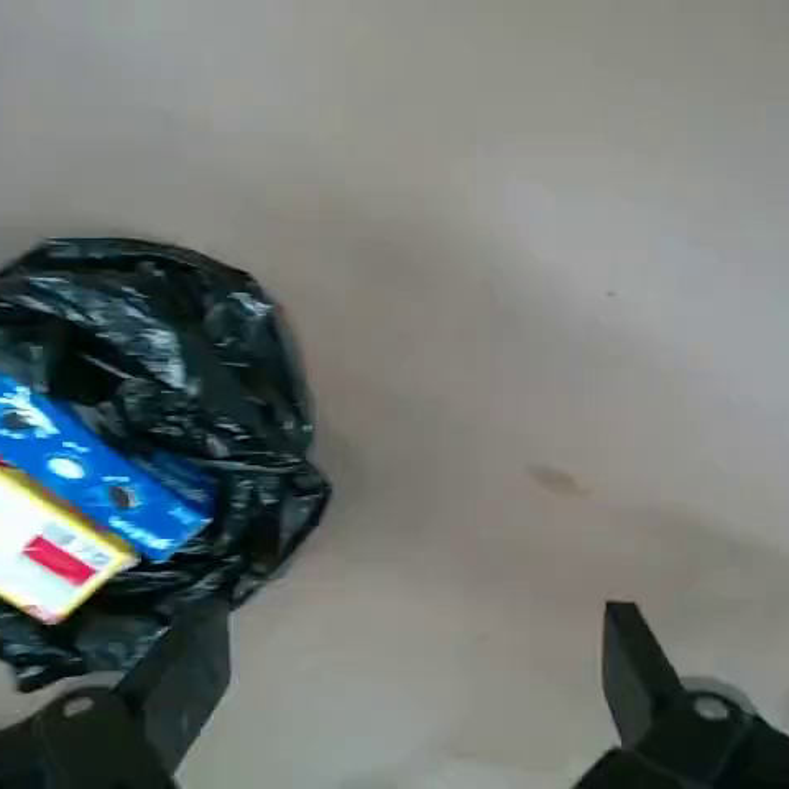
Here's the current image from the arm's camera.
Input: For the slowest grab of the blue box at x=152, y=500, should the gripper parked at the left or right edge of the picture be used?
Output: Right.
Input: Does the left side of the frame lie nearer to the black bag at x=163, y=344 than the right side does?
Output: Yes.
